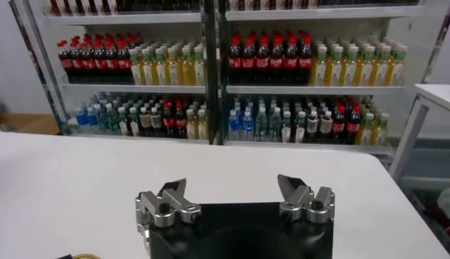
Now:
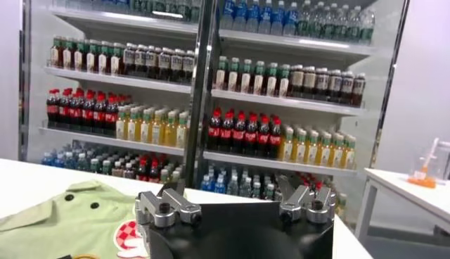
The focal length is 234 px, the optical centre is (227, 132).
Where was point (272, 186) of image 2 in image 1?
[303, 114]
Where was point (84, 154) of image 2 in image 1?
[110, 104]
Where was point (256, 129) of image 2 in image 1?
[282, 53]
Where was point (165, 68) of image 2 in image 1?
out of view
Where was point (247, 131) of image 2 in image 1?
[272, 56]
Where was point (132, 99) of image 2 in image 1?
[142, 37]
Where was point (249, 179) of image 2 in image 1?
[278, 109]
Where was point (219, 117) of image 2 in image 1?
[239, 44]
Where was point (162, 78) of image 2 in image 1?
[166, 8]
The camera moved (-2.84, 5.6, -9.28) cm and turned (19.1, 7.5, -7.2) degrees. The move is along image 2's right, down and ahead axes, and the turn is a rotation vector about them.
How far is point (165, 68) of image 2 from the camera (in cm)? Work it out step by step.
Same point in image 1: out of view, so can't triangulate
Depth ≈ 136.7 cm
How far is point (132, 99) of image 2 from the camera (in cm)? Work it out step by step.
Same point in image 1: (142, 37)
Lens distortion: small
Corrected for the turn = (142, 37) rotated by (-19.1, -7.5, 7.2) degrees = (122, 106)
Parallax in x = 122 − 132 = -10 px
Pixels from centre = 122 − 227 = -105 px
Depth = (focal length × move right − pixels from centre × move ahead) ÷ parallax = (234 × (-2.84) − (-105) × (-9.28)) ÷ (-10) = (-664.56 − 974.4) ÷ (-10) = -1638.96 ÷ (-10) = 163.9 cm
